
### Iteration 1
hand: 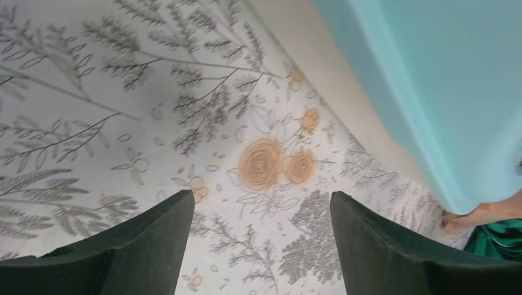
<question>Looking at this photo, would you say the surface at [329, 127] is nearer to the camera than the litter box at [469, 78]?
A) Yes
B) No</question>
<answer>B)</answer>
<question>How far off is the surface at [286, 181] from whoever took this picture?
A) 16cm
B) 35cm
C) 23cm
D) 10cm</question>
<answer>C)</answer>
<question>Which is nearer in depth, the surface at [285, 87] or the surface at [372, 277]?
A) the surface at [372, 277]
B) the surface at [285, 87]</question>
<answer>A)</answer>

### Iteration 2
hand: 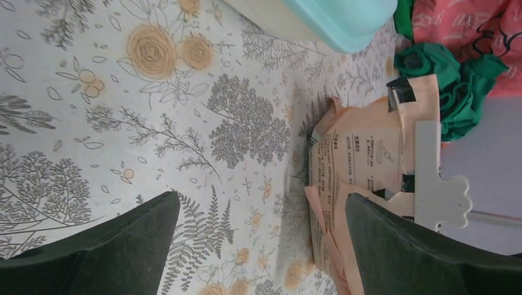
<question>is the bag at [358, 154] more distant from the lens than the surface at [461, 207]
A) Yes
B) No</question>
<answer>A)</answer>
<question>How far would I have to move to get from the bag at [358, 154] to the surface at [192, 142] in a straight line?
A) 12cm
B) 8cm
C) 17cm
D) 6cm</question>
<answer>C)</answer>
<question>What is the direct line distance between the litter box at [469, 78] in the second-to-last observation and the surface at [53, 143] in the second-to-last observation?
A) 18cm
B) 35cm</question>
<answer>A)</answer>

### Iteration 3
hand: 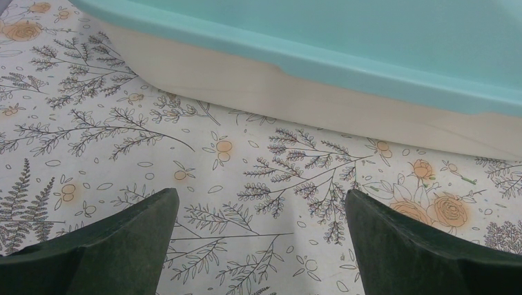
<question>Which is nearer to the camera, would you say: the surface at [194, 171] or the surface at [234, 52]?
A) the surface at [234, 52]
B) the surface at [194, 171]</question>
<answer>A)</answer>
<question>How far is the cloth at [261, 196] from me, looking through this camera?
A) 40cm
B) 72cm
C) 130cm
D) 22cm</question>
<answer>D)</answer>
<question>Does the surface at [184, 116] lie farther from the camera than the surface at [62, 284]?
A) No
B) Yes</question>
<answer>B)</answer>
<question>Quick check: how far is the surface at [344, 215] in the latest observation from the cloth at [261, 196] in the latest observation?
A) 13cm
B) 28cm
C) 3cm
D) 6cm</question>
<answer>D)</answer>
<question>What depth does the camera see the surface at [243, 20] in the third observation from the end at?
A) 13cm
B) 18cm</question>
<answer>B)</answer>
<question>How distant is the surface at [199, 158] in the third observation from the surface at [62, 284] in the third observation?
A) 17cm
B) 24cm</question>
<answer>A)</answer>
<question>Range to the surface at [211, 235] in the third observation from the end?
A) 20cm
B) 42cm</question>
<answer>A)</answer>
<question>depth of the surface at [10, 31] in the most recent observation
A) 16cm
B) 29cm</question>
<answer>B)</answer>
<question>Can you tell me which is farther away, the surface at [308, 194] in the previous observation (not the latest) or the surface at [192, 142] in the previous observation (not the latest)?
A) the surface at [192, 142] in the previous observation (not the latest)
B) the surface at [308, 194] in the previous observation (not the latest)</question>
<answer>B)</answer>
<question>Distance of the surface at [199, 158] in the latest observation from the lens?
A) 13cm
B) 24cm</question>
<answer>B)</answer>
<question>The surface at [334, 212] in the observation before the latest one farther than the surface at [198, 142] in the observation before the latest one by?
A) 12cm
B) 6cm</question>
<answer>B)</answer>
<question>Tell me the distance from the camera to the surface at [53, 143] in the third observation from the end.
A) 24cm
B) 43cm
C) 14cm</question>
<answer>C)</answer>
